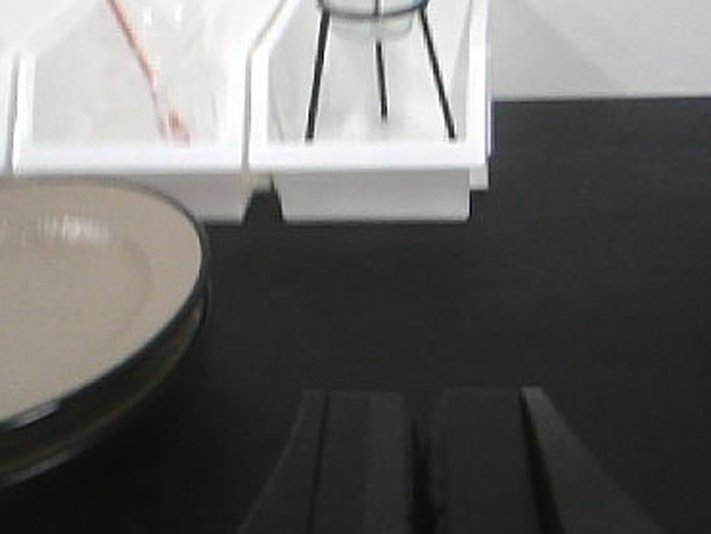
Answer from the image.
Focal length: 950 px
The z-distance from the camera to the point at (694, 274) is 57.5cm.
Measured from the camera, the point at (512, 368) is 51.4cm away.
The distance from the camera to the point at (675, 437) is 45.9cm.
